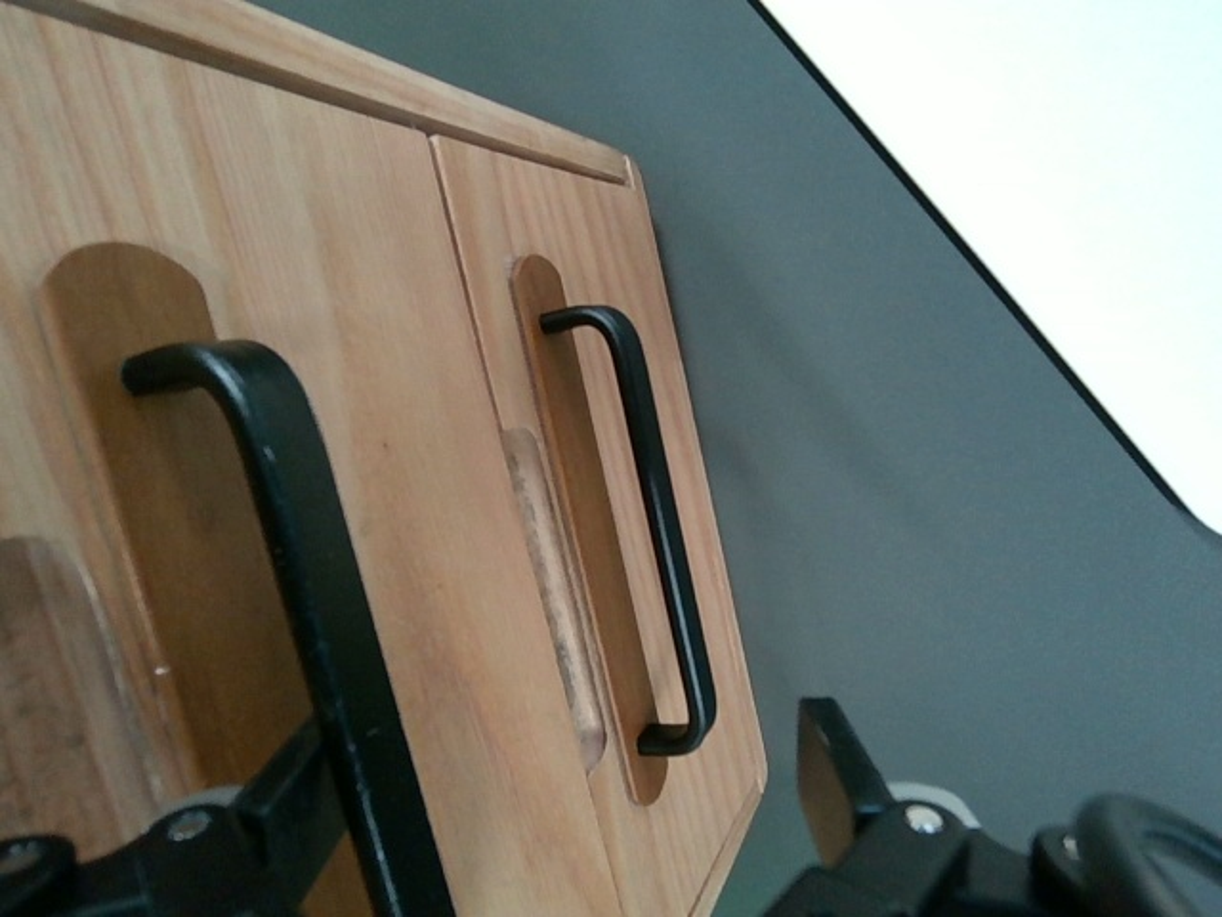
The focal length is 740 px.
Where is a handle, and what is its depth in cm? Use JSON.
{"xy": [249, 381], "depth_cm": 12.3}
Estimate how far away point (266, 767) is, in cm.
11.3
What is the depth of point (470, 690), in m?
0.207
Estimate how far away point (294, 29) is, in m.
0.185
